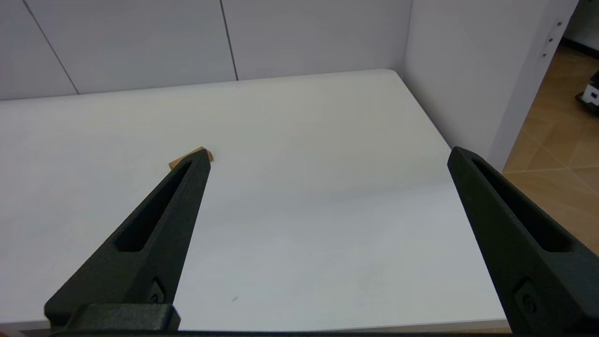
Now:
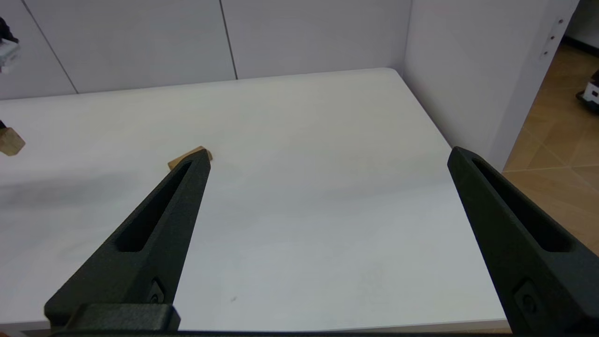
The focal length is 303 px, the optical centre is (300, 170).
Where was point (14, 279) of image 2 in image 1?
[14, 278]
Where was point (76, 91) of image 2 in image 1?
[77, 92]
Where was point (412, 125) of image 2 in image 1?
[411, 125]
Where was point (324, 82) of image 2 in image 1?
[324, 83]
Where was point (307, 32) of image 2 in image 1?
[307, 32]
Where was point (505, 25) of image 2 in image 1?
[504, 26]
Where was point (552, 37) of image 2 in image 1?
[550, 39]
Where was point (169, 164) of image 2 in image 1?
[170, 164]
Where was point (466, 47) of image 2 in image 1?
[466, 48]
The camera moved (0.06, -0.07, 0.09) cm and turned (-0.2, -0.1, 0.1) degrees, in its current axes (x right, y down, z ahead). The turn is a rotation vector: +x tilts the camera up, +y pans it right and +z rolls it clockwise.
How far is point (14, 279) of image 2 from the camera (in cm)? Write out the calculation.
In image 1: (14, 278)
Lens distortion: small
Without the rotation = (14, 278) rotated by (0.2, 0.1, -0.1) degrees = (16, 277)
Parallax in x = 16 - 14 = 2 px, too small to triangulate
Estimated depth: about 31.4 cm
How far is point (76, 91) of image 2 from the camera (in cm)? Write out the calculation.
In image 1: (77, 92)
Lens distortion: small
Without the rotation = (77, 92) rotated by (0.2, 0.1, -0.1) degrees = (77, 91)
Parallax in x = 77 - 76 = 1 px, too small to triangulate
Estimated depth: about 70.7 cm
